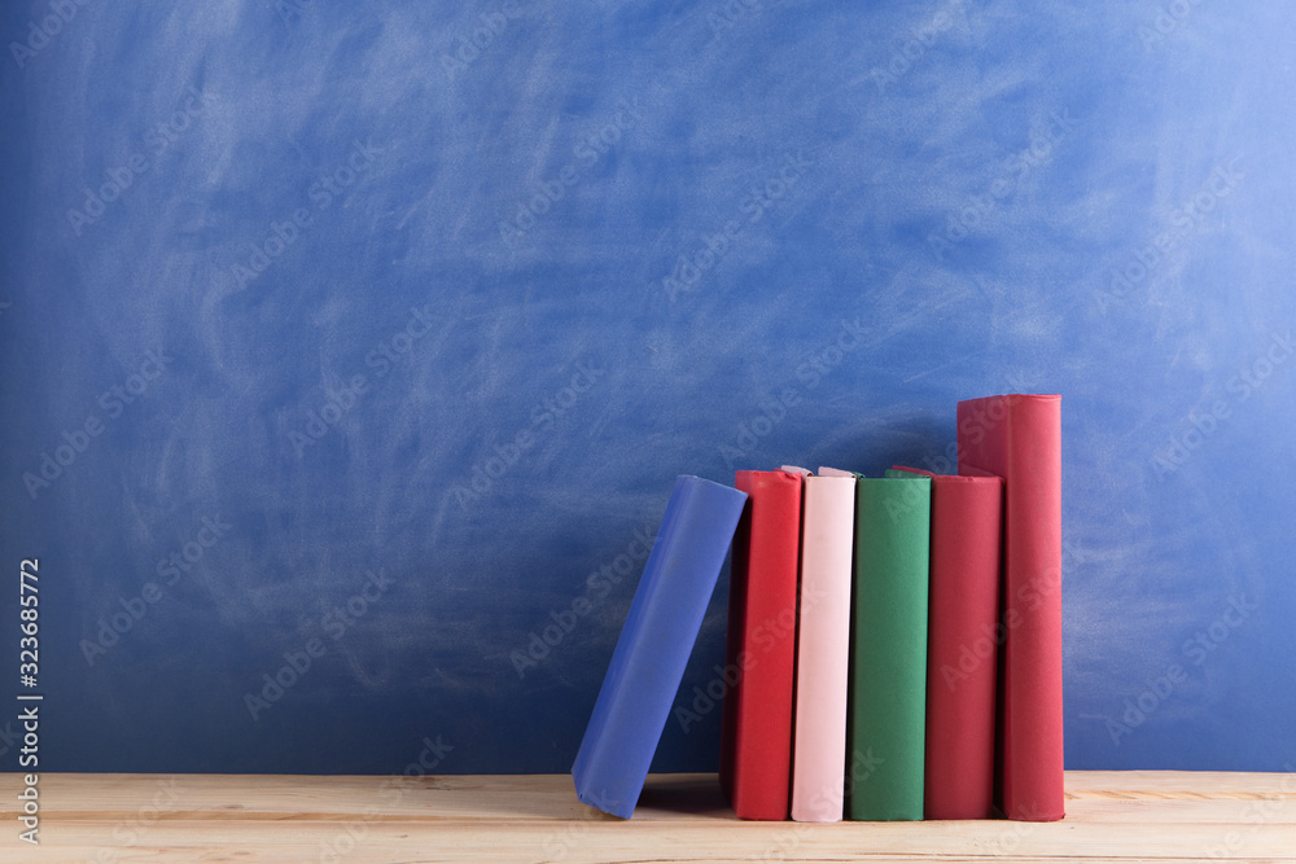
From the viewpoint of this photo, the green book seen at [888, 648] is 72.2 centimeters away.
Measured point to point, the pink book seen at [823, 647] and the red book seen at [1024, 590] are 12.5 centimeters apart.
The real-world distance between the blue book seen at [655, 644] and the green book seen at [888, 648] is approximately 13.9 centimeters.
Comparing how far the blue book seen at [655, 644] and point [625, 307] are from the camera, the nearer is the blue book seen at [655, 644].
